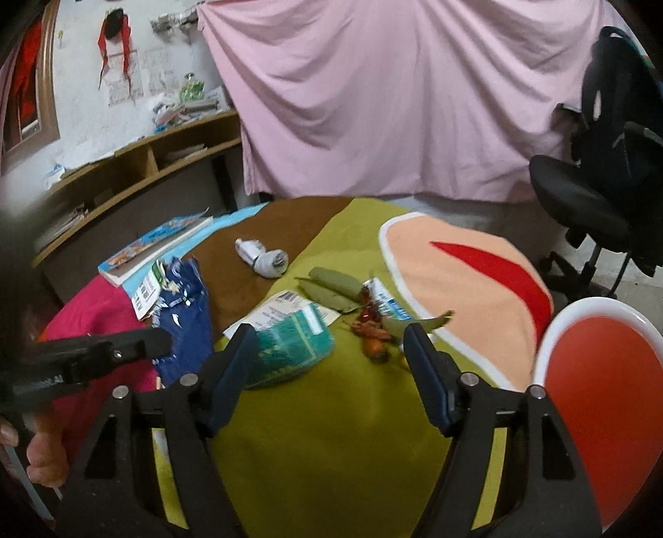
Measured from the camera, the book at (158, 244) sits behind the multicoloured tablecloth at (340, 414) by 23.6 cm.
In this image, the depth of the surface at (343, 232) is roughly 25.5 cm.
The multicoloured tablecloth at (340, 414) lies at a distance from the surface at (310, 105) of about 102.2 cm.
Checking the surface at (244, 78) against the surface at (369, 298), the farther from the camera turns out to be the surface at (244, 78).
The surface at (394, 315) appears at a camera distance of 17.1 cm.
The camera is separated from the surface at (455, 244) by 21.9 cm.
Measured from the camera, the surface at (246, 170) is 105.6 cm away.
